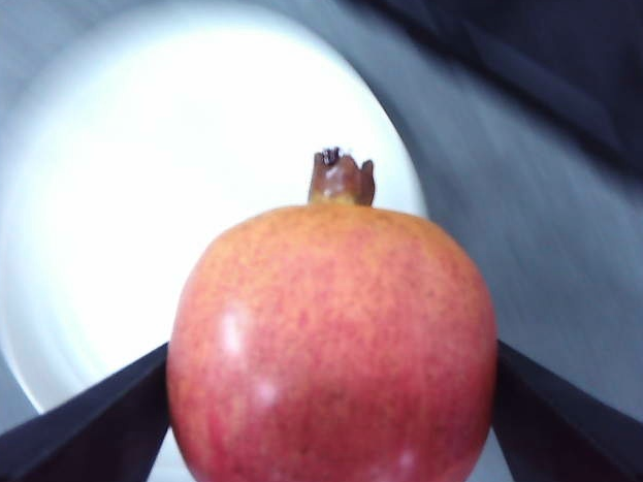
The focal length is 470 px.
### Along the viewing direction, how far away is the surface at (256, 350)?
85 millimetres

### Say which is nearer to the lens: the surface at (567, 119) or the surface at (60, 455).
the surface at (60, 455)

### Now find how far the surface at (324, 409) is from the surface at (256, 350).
16 millimetres

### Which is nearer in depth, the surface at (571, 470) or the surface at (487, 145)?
the surface at (571, 470)

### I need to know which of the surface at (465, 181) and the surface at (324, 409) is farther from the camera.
the surface at (465, 181)

